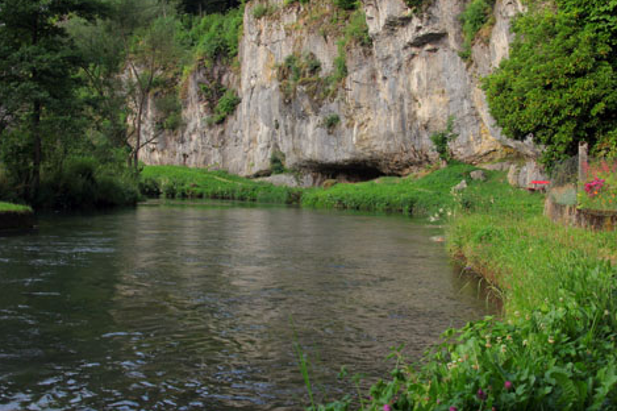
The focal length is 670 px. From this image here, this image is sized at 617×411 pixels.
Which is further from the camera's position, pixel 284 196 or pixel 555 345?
pixel 284 196

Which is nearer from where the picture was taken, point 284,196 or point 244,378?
point 244,378

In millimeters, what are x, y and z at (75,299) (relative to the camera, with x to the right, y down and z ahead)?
(-2995, 1214, 8683)

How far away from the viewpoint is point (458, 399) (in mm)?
3163

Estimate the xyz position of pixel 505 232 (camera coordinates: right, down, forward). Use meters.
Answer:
(3.45, 0.47, 11.62)

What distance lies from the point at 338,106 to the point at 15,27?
22.3 metres

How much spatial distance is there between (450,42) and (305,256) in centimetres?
2639

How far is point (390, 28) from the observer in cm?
3929

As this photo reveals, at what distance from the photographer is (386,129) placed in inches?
1641

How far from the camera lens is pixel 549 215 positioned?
14.9 meters

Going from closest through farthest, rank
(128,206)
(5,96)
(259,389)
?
(259,389)
(5,96)
(128,206)

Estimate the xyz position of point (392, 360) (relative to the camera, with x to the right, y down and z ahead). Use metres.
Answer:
(0.75, 1.38, 5.92)

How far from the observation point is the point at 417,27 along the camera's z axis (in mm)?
37720

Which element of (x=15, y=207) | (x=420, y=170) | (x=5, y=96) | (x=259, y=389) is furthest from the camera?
(x=420, y=170)

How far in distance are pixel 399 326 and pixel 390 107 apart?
1374 inches

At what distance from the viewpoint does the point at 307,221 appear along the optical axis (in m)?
24.4

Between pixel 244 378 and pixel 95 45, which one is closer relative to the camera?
pixel 244 378

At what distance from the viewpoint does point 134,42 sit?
4221 cm

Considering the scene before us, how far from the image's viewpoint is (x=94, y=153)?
31792 mm

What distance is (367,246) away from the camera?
15.8 metres

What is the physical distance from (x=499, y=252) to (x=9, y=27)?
23.2 metres

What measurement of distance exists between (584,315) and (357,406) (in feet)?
5.93

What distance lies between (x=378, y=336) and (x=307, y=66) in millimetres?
41117
